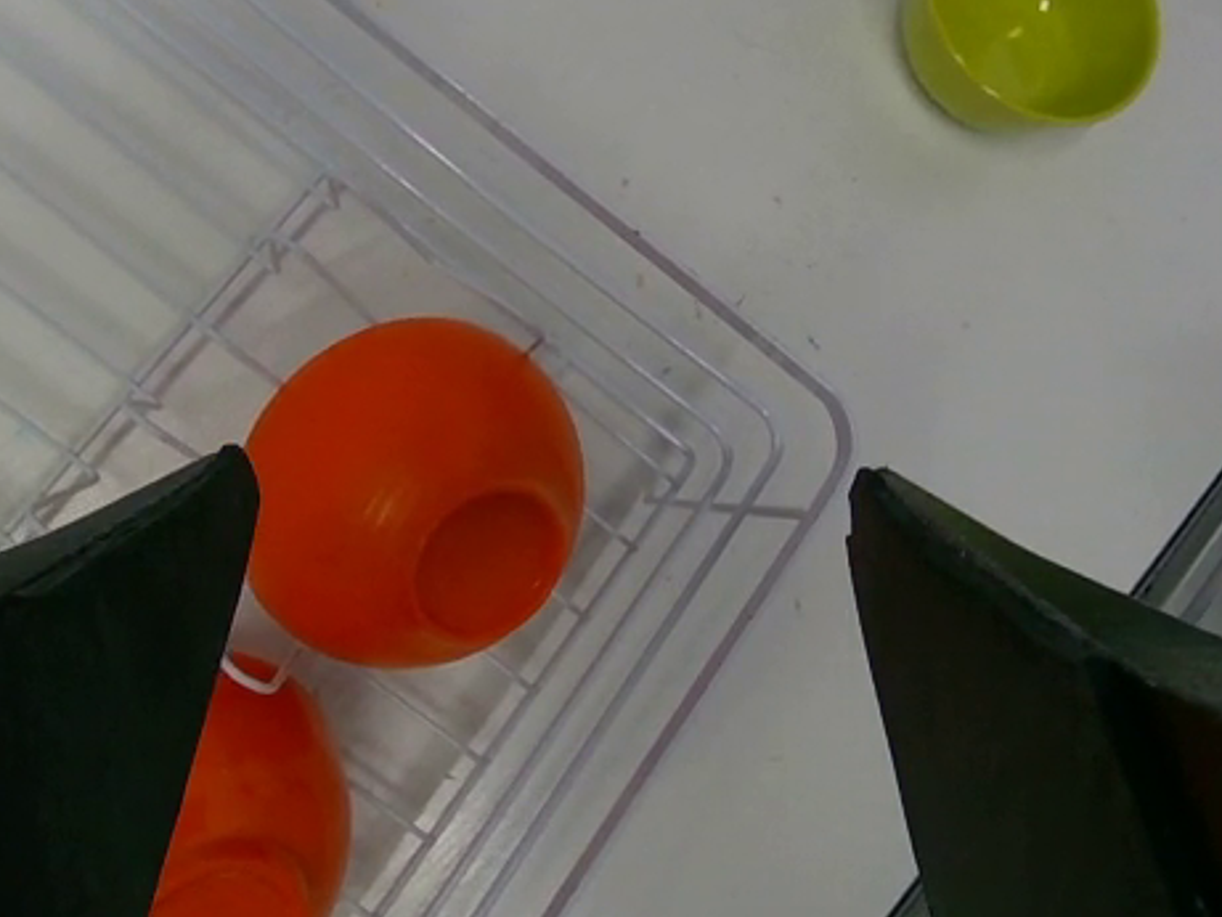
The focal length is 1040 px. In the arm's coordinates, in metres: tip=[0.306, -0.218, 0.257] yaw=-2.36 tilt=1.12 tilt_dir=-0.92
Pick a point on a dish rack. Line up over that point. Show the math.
Dish rack: at (136, 168)
Going straight down, the gripper lands at: (441, 533)
Offset right in the image ≈ -0.105 m
Offset up in the image ≈ 0.134 m
Image right, in the arm's axes = (cos(yaw), sin(yaw)) = (cos(-2.36), sin(-2.36)) = (-0.710, -0.704)
Image up, in the arm's axes = (-sin(yaw), cos(yaw)) = (0.704, -0.710)
Move = offset right × image right + offset up × image up = -0.105 × (-0.710, -0.704) + 0.134 × (0.704, -0.710) = (0.169, -0.021) m
New position = tip + move = (0.306, -0.218) + (0.169, -0.021) = (0.475, -0.239) m
Length of the move = √(0.169² + (-0.021)²) = 0.170 m
Already lined up (within 0.02 m)? 0.170 ≥ 0.02, so no
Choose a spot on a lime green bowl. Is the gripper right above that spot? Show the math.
Lime green bowl: at (1021, 43)
Going straight down, the gripper lands at: (441, 533)
Offset right in the image ≈ 0.266 m
Offset up in the image ≈ 0.233 m
Image right, in the arm's axes = (cos(yaw), sin(yaw)) = (cos(-2.36), sin(-2.36)) = (-0.710, -0.704)
Image up, in the arm's axes = (-sin(yaw), cos(yaw)) = (0.704, -0.710)
Move = offset right × image right + offset up × image up = 0.266 × (-0.710, -0.704) + 0.233 × (0.704, -0.710) = (-0.025, -0.353) m
New position = tip + move = (0.306, -0.218) + (-0.025, -0.353) = (0.281, -0.571) m
Length of the move = √((-0.025)² + (-0.353)²) = 0.354 m
Lined up (within 0.02 m)? 0.354 ≥ 0.02, so no
